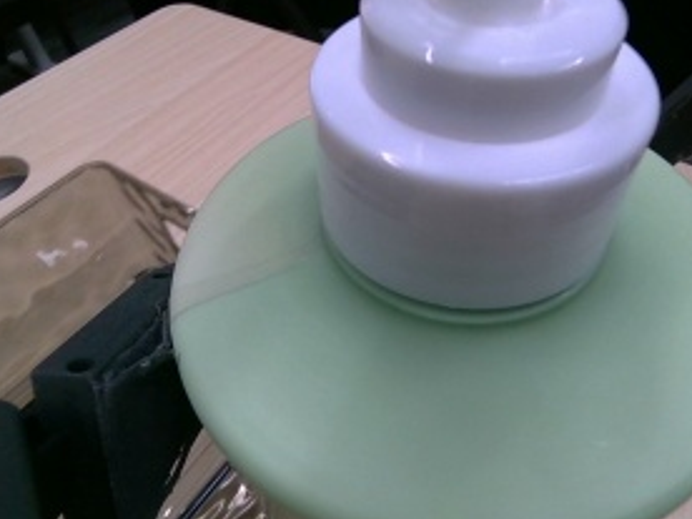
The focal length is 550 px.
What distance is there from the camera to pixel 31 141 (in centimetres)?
40.5

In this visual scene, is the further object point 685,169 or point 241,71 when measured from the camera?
point 241,71

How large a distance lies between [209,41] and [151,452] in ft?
1.510

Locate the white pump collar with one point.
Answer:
(487, 124)

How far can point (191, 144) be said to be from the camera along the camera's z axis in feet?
1.271

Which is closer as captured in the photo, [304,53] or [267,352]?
[267,352]

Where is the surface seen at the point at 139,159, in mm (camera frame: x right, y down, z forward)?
(-138, -68, 381)

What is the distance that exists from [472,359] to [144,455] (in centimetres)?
4.3

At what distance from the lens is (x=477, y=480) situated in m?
0.054

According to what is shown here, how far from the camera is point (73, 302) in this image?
0.285 m

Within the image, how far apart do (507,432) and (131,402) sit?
0.044 meters

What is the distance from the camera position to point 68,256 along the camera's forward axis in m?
0.270

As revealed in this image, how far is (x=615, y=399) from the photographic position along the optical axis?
57mm

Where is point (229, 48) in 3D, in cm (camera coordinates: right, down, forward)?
(-9.5, -17.5, 46.2)

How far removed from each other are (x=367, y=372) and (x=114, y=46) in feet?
1.649

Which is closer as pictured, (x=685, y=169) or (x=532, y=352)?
(x=532, y=352)

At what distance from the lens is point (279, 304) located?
6.9cm

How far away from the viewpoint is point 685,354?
60mm
